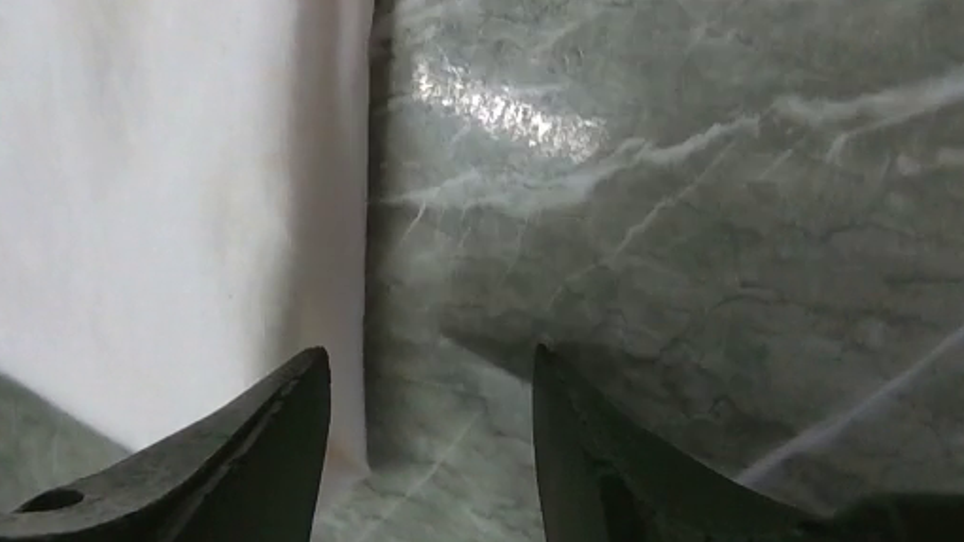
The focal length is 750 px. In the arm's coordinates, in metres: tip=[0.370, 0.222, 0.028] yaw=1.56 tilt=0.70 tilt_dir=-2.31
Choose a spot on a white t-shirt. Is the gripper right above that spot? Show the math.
White t-shirt: at (82, 110)
Spot straight below the gripper: (464, 338)
Error right in the image ≈ -0.092 m
Error up in the image ≈ 0.043 m
Image right, in the arm's axes = (cos(yaw), sin(yaw)) = (cos(1.56), sin(1.56)) = (0.011, 1.000)
Image up, in the arm's axes = (-sin(yaw), cos(yaw)) = (-1.000, 0.011)
Move = error right × image right + error up × image up = -0.092 × (0.011, 1.000) + 0.043 × (-1.000, 0.011) = (-0.044, -0.092) m
Goal = tip + move = (0.370, 0.222) + (-0.044, -0.092) = (0.326, 0.130) m
Distance to move = √((-0.044)² + (-0.092)²) = 0.102 m
Lined up (within 0.02 m)? 0.102 ≥ 0.02, so no
